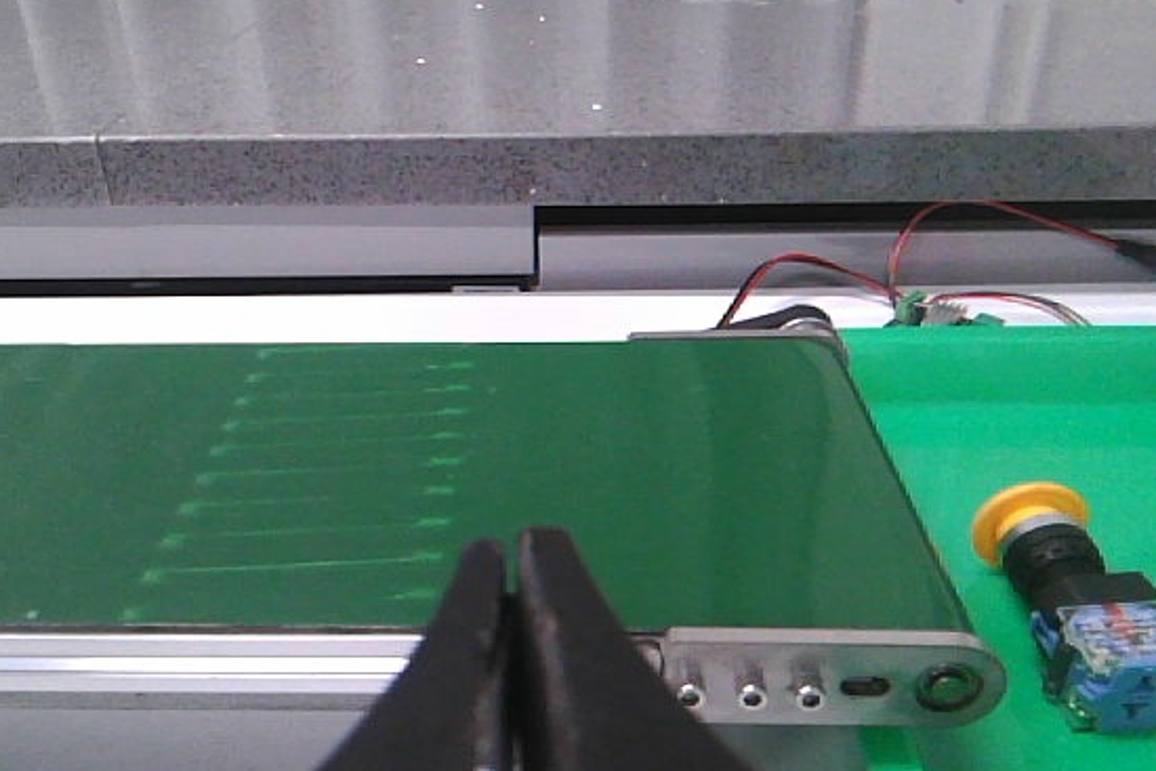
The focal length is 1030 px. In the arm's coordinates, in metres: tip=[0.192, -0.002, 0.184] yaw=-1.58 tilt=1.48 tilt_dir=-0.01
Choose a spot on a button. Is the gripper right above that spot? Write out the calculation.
Button: pixel (1072, 597)
Going straight down, the gripper lands: below the image
Gap right in the image ≈ 0.162 m
Gap up in the image ≈ 0.159 m
Image right, in the arm's axes = (cos(yaw), sin(yaw)) = (cos(-1.58), sin(-1.58)) = (-0.009, -1.000)
Image up, in the arm's axes = (-sin(yaw), cos(yaw)) = (1.000, -0.009)
Move = gap right · image right + gap up · image up = 0.162 · (-0.009, -1.000) + 0.159 · (1.000, -0.009) = (0.158, -0.163) m
Goal = tip + move = (0.192, -0.002) + (0.158, -0.163) = (0.350, -0.165) m
Length of the move = √(0.158² + (-0.163)²) = 0.227 m
Lined up (within 0.02 m)? 0.227 ≥ 0.02, so no
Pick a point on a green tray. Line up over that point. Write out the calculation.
Green tray: pixel (1016, 402)
Going straight down, the gripper lands: below the image
Gap right in the image ≈ 0.211 m
Gap up in the image ≈ 0.306 m
Image right, in the arm's axes = (cos(yaw), sin(yaw)) = (cos(-1.58), sin(-1.58)) = (-0.009, -1.000)
Image up, in the arm's axes = (-sin(yaw), cos(yaw)) = (1.000, -0.009)
Move = gap right · image right + gap up · image up = 0.211 · (-0.009, -1.000) + 0.306 · (1.000, -0.009) = (0.304, -0.214) m
Goal = tip + move = (0.192, -0.002) + (0.304, -0.214) = (0.496, -0.216) m
Length of the move = √(0.304² + (-0.214)²) = 0.372 m
Lined up before moving (within 0.02 m)? 0.372 ≥ 0.02, so no
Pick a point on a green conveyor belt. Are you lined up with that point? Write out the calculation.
Green conveyor belt: pixel (469, 461)
Going straight down, the gripper lands: below the image
Gap right in the image ≈ -0.020 m
Gap up in the image ≈ 0.182 m
Image right, in the arm's axes = (cos(yaw), sin(yaw)) = (cos(-1.58), sin(-1.58)) = (-0.009, -1.000)
Image up, in the arm's axes = (-sin(yaw), cos(yaw)) = (1.000, -0.009)
Move = gap right · image right + gap up · image up = -0.020 · (-0.009, -1.000) + 0.182 · (1.000, -0.009) = (0.182, 0.018) m
Goal = tip + move = (0.192, -0.002) + (0.182, 0.018) = (0.374, 0.016) m
Length of the move = √(0.182² + 0.018²) = 0.183 m
Lined up (within 0.02 m)? 0.183 ≥ 0.02, so no
